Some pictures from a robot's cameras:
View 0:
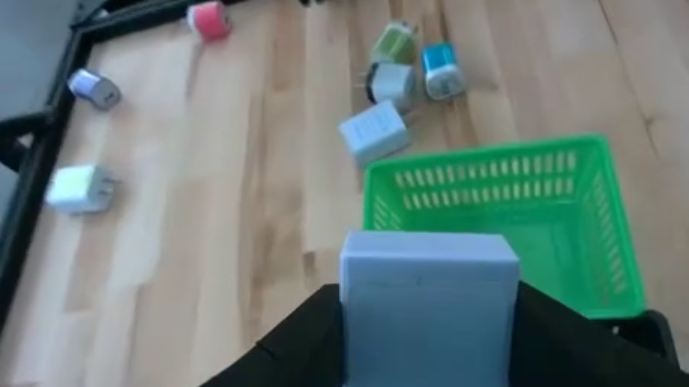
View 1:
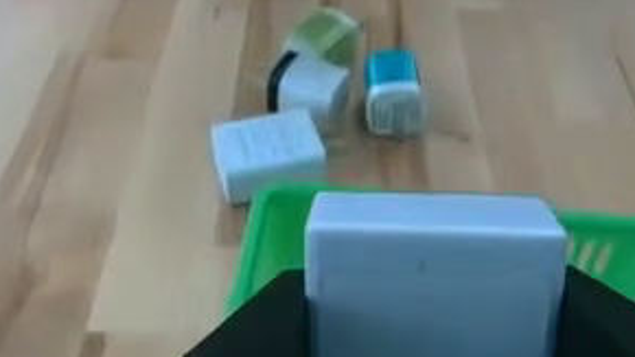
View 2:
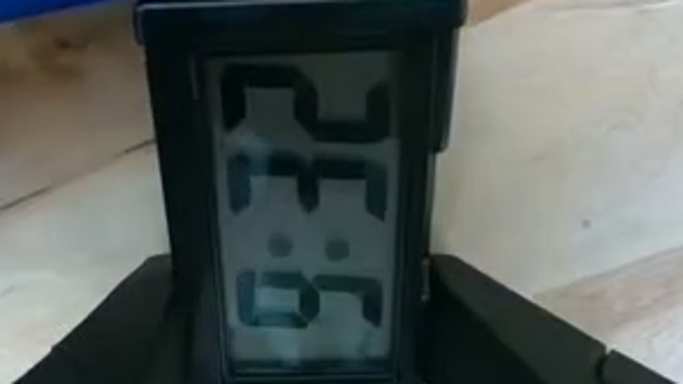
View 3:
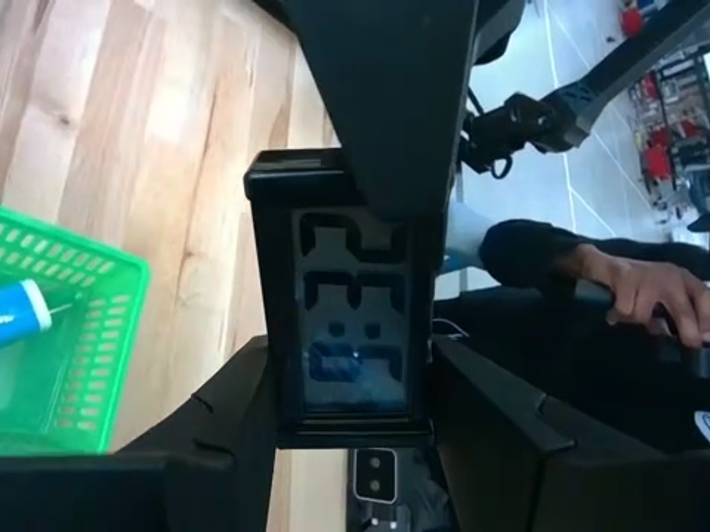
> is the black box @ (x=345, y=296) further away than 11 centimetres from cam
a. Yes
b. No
b
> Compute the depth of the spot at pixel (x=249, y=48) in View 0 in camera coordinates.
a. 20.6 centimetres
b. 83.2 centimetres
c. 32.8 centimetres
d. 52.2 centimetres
d
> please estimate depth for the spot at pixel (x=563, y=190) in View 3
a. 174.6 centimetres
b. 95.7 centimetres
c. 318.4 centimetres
c
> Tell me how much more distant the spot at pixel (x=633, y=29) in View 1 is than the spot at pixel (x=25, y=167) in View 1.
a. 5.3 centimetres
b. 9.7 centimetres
b
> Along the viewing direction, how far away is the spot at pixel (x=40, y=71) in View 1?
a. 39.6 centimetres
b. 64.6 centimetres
a
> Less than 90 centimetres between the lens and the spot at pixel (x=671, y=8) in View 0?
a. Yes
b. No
a
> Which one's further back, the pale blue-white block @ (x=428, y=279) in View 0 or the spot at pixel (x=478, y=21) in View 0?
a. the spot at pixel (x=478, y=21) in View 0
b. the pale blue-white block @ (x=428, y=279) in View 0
a
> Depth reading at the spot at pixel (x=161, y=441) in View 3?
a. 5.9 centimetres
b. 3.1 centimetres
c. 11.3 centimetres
a
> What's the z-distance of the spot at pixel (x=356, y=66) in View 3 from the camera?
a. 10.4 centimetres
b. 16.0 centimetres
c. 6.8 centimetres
c
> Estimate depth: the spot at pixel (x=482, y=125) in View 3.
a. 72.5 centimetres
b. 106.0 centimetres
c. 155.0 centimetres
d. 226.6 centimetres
a
